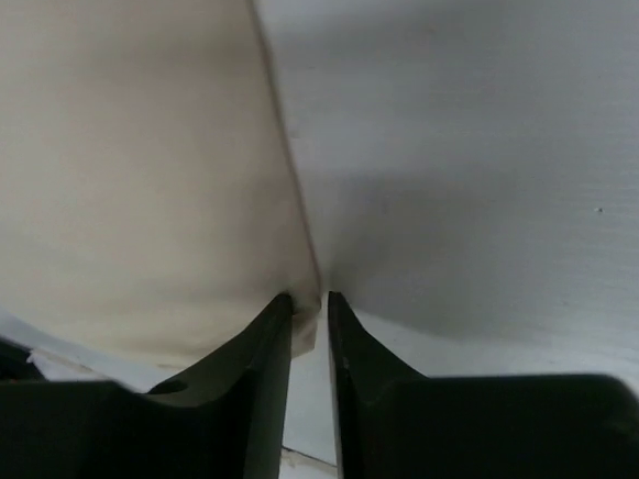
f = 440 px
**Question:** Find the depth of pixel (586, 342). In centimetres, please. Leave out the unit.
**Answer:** 11.6

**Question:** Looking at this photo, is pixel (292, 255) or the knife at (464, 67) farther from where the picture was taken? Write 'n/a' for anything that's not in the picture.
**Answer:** n/a

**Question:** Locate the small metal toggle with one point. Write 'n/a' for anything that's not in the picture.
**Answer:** n/a

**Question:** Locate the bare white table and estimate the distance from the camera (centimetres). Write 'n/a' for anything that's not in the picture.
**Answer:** (498, 144), 10.0 cm

